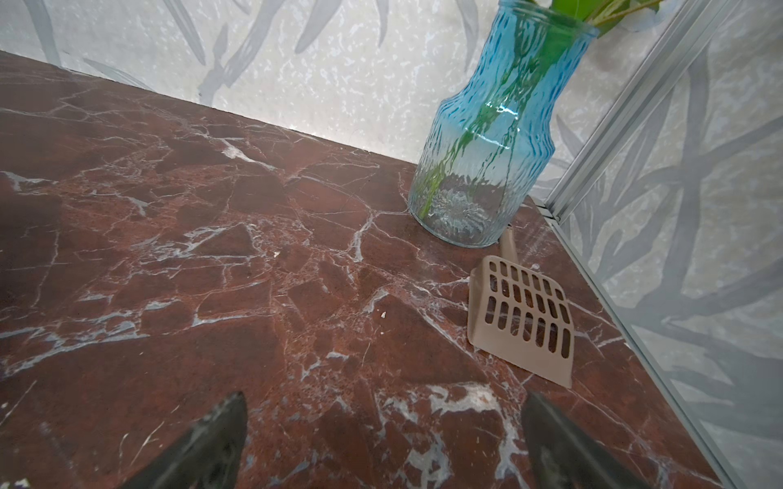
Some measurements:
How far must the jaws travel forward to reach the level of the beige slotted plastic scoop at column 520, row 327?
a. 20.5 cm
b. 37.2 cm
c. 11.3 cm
c.
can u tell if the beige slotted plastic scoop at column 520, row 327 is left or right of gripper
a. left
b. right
b.
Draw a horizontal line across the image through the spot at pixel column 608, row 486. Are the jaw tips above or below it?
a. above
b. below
a.
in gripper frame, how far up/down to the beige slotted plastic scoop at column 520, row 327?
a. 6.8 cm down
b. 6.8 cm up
a.
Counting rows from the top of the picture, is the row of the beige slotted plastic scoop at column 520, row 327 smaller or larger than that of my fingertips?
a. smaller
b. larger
a.
